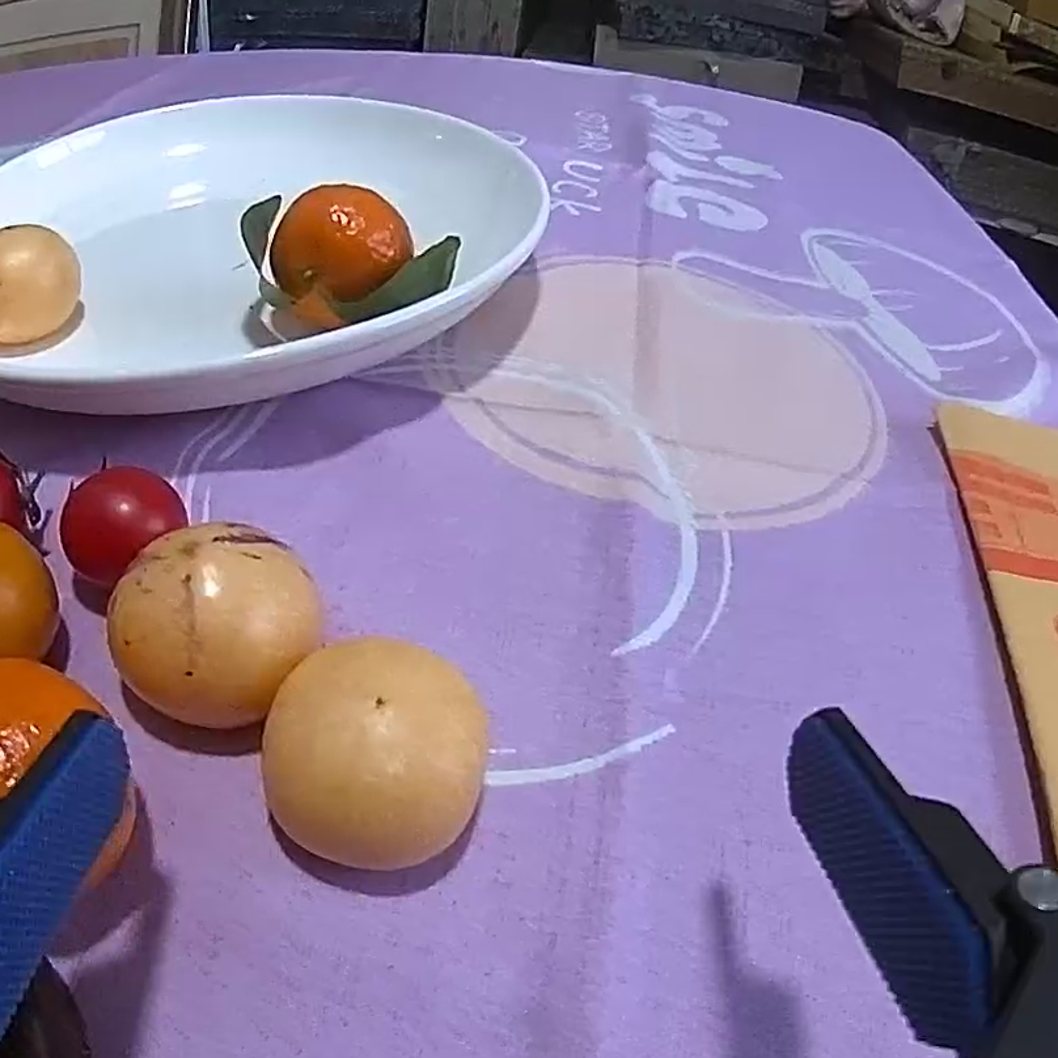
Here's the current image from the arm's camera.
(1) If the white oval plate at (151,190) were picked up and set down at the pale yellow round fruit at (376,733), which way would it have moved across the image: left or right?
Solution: right
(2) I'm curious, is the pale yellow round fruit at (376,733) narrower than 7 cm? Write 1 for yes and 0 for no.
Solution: 1
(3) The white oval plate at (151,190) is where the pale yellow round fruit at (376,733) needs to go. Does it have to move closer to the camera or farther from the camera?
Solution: farther
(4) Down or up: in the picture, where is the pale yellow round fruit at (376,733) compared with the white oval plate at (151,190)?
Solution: down
